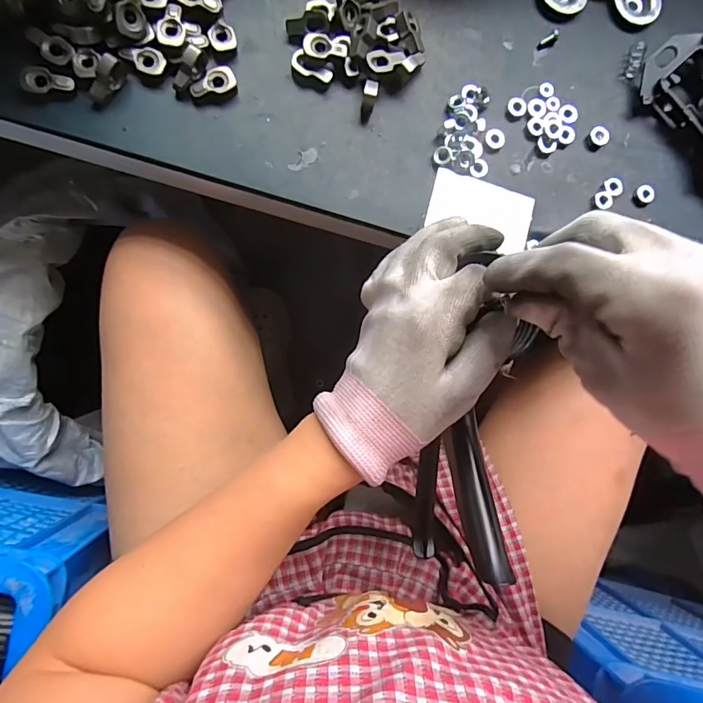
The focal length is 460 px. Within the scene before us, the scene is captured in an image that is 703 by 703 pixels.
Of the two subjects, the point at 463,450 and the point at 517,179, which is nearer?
the point at 463,450

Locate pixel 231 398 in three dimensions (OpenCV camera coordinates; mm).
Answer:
(-99, 39, 382)

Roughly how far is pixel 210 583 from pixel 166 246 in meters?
0.241

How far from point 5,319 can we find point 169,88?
0.875 ft

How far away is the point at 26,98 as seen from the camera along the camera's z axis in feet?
0.937

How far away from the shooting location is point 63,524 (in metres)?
0.465

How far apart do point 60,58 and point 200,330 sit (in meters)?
0.193

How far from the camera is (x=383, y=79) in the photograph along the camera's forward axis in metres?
0.310

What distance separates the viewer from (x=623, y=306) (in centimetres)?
16.3

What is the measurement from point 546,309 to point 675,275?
5.3 cm

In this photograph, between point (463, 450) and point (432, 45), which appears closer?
point (463, 450)

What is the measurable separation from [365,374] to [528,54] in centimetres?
28.6

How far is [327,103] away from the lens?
0.317m

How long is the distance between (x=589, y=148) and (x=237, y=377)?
331 mm

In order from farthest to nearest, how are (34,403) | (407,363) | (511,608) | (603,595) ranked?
(603,595) → (34,403) → (511,608) → (407,363)

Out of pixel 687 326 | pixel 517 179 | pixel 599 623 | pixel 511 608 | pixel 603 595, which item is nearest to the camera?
pixel 687 326

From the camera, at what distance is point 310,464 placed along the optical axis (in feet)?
0.813

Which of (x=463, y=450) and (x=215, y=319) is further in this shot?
(x=215, y=319)

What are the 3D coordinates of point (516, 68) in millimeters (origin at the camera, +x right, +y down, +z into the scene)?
(124, -213, 336)

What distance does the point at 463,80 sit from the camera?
0.329 metres

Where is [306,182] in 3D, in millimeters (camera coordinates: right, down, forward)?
(-30, -115, 310)

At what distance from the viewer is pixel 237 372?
39.1 cm

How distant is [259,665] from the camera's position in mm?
227
